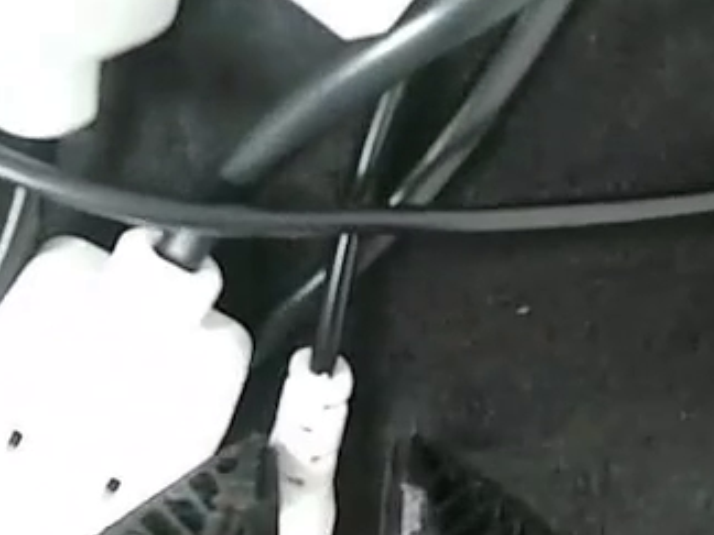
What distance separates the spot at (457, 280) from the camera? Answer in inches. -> 5 inches
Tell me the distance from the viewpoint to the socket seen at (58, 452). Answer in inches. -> 5 inches
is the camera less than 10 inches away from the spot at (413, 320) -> yes
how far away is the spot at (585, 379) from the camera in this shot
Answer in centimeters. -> 13 centimeters
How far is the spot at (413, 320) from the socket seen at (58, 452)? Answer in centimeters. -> 5 centimeters
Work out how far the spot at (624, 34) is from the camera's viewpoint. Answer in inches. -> 4 inches
